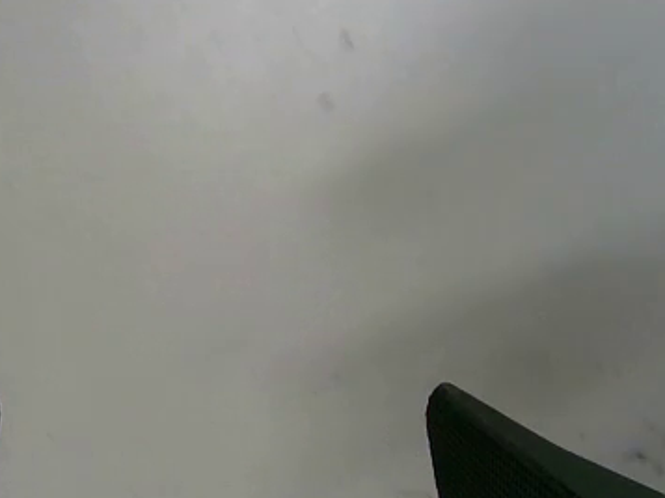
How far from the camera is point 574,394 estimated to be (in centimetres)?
27.7

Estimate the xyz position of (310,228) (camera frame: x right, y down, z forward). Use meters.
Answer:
(-0.009, -0.008, 0.283)

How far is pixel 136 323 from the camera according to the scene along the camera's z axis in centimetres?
30.6

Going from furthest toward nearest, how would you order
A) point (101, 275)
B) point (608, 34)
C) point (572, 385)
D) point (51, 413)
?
point (51, 413)
point (101, 275)
point (572, 385)
point (608, 34)

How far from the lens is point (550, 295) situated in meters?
0.271

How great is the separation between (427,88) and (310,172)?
5.1cm

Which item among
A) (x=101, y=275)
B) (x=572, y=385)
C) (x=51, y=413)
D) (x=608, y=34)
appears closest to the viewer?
(x=608, y=34)

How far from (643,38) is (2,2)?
236 mm

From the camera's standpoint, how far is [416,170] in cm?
27.1

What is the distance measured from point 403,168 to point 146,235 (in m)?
0.107

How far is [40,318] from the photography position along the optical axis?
1.034ft

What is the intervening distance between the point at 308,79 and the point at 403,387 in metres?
0.122

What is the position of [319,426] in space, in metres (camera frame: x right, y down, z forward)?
(-0.005, 0.073, 0.299)

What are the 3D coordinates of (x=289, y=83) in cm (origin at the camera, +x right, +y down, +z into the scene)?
(-1.6, -6.0, 27.3)

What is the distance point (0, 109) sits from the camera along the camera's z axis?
297mm

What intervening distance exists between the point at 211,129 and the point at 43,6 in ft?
0.276

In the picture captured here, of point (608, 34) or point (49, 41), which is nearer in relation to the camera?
point (608, 34)

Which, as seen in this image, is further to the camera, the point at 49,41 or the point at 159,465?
the point at 159,465

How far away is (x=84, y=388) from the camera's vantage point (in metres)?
0.318

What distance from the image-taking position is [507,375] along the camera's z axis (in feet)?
0.919

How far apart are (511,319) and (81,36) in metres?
0.198

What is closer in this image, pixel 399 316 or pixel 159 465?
pixel 399 316

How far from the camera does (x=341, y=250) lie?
28.2cm
